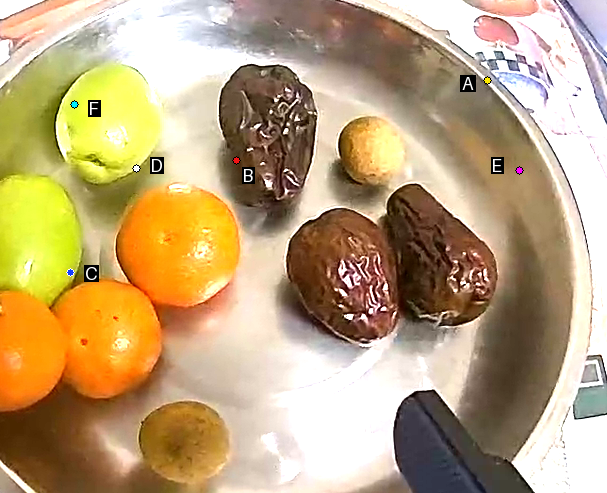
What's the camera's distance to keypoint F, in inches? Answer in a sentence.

Relative to the camera, keypoint F sits at a depth of 7.5 inches.

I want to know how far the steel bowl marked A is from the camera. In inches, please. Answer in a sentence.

Along the camera's viewing axis, the steel bowl marked A is 8.9 inches out.

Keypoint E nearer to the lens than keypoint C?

no

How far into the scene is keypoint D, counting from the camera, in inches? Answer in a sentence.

Keypoint D appears at a camera distance of 8.0 inches.

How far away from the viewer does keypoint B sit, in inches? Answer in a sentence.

Keypoint B sits 8.4 inches from the camera.

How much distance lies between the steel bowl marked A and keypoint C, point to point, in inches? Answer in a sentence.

The distance of the steel bowl marked A from keypoint C is about 7.0 inches.

